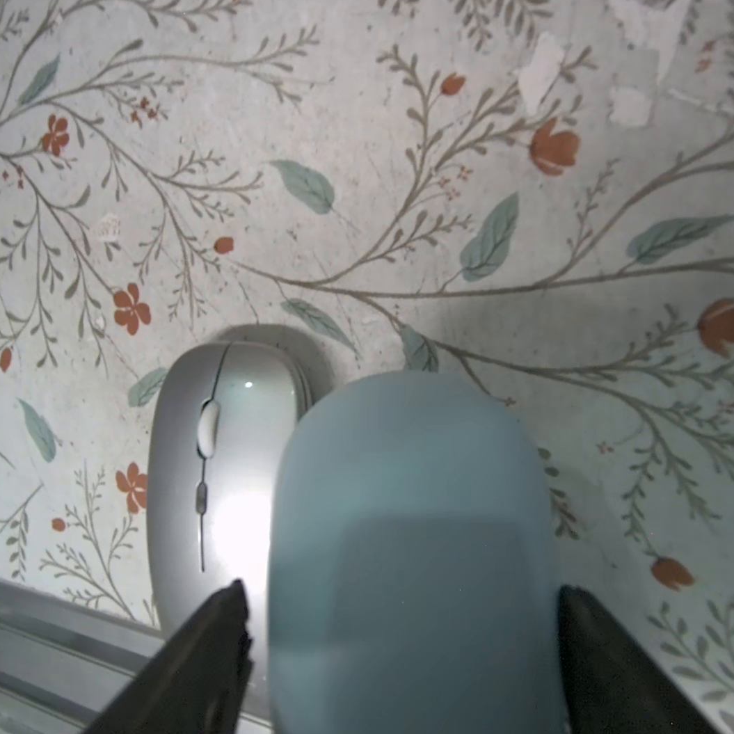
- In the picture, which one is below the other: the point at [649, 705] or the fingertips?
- The point at [649, 705] appears below the fingertips in the picture.
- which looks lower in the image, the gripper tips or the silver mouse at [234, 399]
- The gripper tips are lower in the image.
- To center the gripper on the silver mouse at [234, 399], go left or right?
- Confirmed: left.
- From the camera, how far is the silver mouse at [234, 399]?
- Estimated at 13.6 centimeters.
